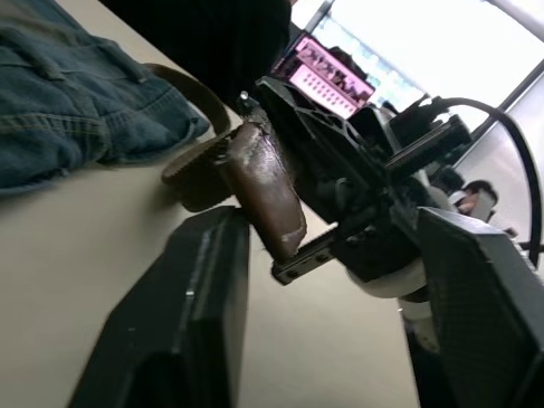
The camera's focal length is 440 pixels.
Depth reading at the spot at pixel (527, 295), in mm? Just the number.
60

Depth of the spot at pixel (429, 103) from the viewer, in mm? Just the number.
240

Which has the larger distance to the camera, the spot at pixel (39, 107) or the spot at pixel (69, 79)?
spot at pixel (69, 79)

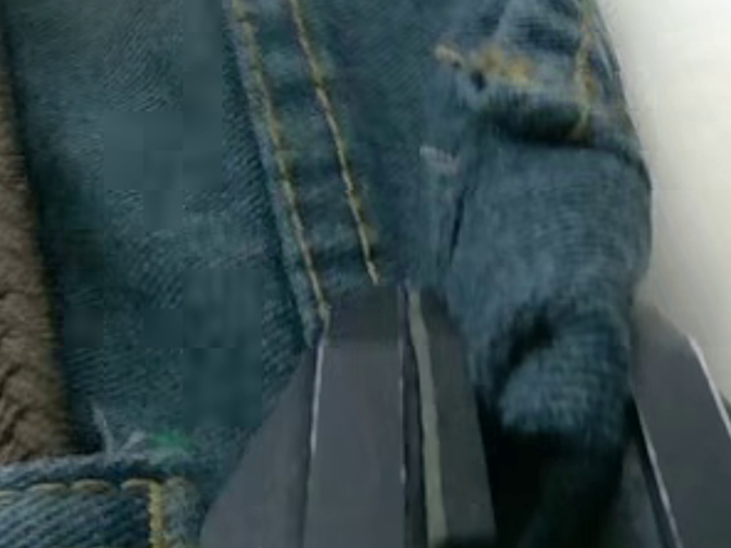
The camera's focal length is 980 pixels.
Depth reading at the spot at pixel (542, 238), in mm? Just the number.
79

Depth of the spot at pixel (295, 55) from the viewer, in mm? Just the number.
110

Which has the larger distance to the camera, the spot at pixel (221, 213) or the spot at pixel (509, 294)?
spot at pixel (221, 213)

